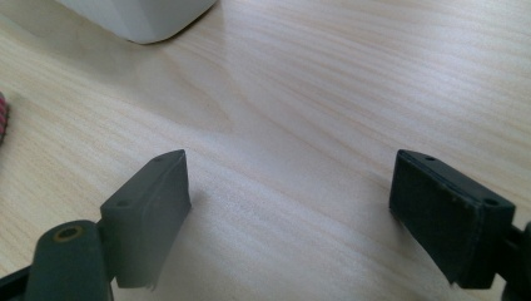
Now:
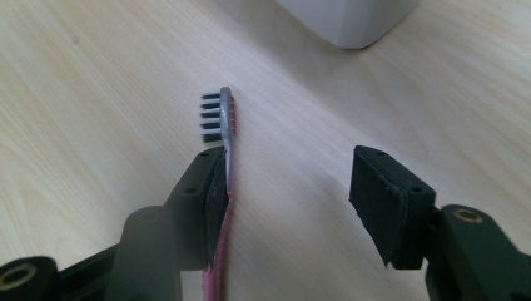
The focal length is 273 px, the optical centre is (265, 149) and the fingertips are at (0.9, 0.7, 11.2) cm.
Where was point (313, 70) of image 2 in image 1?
[112, 67]
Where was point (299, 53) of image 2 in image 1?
[100, 54]
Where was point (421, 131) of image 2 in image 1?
[225, 104]
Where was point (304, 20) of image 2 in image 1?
[103, 23]
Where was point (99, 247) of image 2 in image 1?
out of view
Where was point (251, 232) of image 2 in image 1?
out of view
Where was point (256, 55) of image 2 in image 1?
[49, 61]
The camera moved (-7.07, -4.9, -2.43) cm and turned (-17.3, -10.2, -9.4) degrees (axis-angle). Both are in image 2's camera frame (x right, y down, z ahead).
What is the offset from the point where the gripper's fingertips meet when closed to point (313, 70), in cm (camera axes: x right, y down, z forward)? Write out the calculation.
Match in image 1: (112, 67)
Lens distortion: small
Corrected for the turn = (112, 67) rotated by (17.3, 10.2, 9.4) degrees = (175, -47)
Disparity in x = 175 - 313 = -138 px
Pixels from centre = 175 - 265 = -90 px
Depth = (focal length · move right - pixels from centre · move ahead) / disparity = (273 · (-7.07) - (-90) · (-2.43)) / (-138) = (-1930.11 - 218.7) / (-138) = -2148.81 / (-138) = 15.6 cm
Right of the camera = (x - centre x) · depth / focal length = (313 - 265) · 15.6 / 273 = 2.7 cm
Down from the camera = (y - centre y) · depth / focal length = (70 - 149) · 15.6 / 273 = -4.5 cm
From the fingertips = (right, down, depth) - fingertips = (2.7, -4.5, 15.6) - (0.9, 0.7, 11.2) = (1.8, -5.2, 4.4) cm
If I closed now, would that point be between the fingertips? no
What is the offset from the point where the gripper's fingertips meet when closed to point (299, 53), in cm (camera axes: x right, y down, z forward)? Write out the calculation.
Match in image 1: (100, 54)
Lens distortion: small
Corrected for the turn = (100, 54) rotated by (17.3, 10.2, 9.4) degrees = (164, -64)
Disparity in x = 164 - 299 = -135 px
Pixels from centre = 164 - 265 = -101 px
Depth = (focal length · move right - pixels from centre · move ahead) / disparity = (273 · (-7.07) - (-101) · (-2.43)) / (-135) = (-1930.11 - 245.43) / (-135) = -2175.54 / (-135) = 16.1 cm
Right of the camera = (x - centre x) · depth / focal length = (299 - 265) · 16.1 / 273 = 2.0 cm
Down from the camera = (y - centre y) · depth / focal length = (53 - 149) · 16.1 / 273 = -5.7 cm
From the fingertips = (right, down, depth) - fingertips = (2.0, -5.7, 16.1) - (0.9, 0.7, 11.2) = (1.1, -6.4, 4.9) cm
If I closed now, would that point be between the fingertips? no
